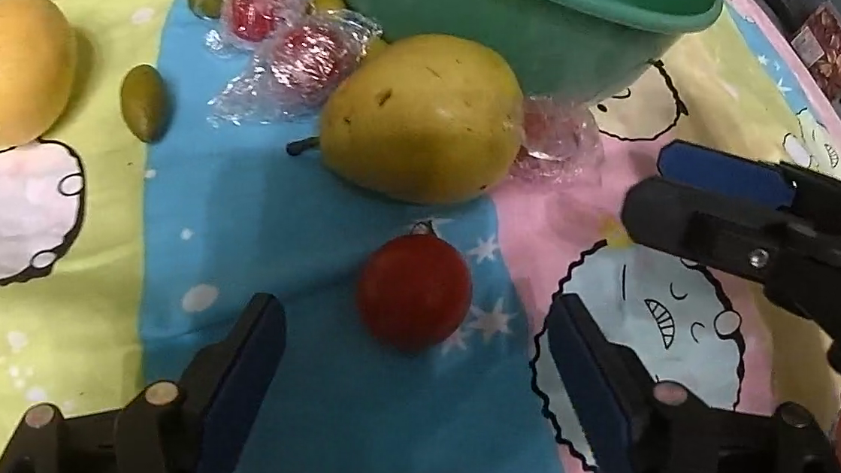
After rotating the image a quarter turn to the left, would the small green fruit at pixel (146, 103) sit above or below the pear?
Below.
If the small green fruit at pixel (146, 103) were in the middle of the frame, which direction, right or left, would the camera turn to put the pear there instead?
Right.
